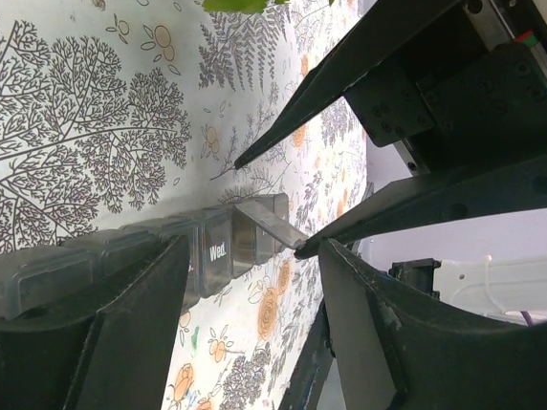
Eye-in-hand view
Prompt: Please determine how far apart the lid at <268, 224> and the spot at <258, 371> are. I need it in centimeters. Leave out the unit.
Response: 15.1

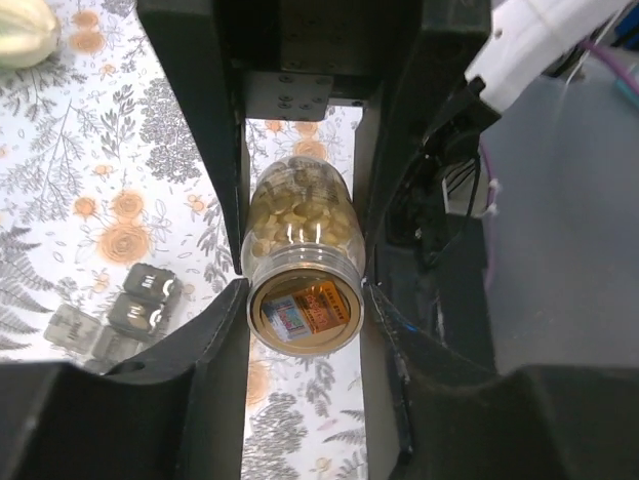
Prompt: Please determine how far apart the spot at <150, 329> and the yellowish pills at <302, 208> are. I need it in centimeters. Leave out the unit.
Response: 22.9

